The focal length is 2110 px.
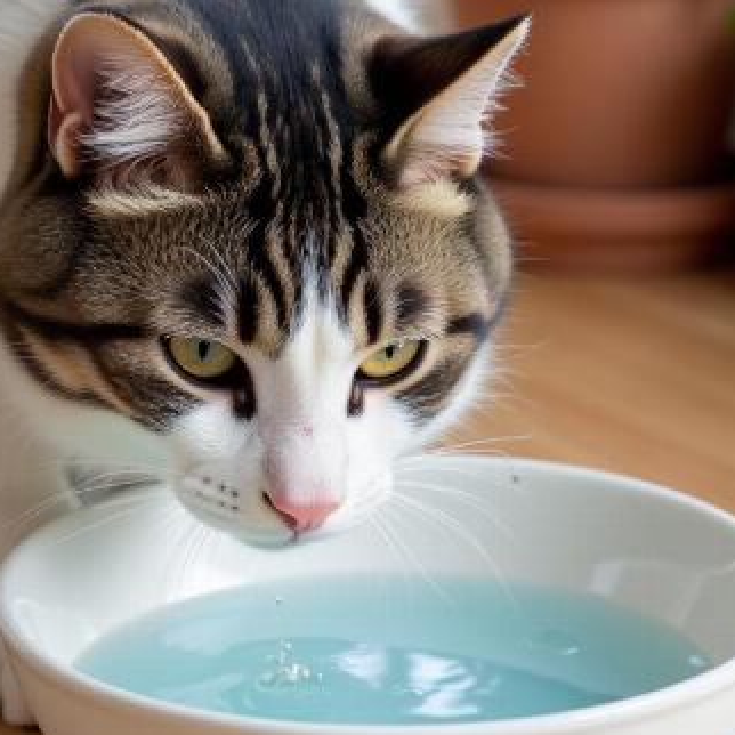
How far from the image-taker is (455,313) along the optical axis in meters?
1.14

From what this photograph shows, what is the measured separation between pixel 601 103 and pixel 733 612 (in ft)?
3.91

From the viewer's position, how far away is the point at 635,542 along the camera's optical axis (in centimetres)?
123

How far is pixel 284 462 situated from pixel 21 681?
0.56 ft

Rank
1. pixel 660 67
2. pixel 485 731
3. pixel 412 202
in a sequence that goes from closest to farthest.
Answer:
pixel 485 731, pixel 412 202, pixel 660 67

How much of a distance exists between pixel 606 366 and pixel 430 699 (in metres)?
0.88

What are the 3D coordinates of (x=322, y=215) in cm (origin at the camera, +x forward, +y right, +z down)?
(107, -2, -8)

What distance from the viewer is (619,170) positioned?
2296 millimetres

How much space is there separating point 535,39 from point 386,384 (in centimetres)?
122

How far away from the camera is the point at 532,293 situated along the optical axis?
87.1 inches

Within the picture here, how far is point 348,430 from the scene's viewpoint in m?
1.07

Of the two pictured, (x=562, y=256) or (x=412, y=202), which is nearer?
(x=412, y=202)

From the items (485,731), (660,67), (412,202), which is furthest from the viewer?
(660,67)

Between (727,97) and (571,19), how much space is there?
0.21m

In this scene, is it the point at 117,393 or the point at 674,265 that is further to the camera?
the point at 674,265

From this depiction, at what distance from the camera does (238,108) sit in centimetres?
108

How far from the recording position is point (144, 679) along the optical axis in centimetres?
115

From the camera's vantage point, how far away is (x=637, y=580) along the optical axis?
4.00ft

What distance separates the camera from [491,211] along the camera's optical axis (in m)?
1.22

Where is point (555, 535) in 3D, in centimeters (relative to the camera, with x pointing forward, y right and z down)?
(126, 11, 10)

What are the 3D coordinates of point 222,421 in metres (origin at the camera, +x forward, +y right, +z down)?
(1.06, -0.07, 0.03)

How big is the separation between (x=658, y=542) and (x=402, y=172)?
0.27 meters
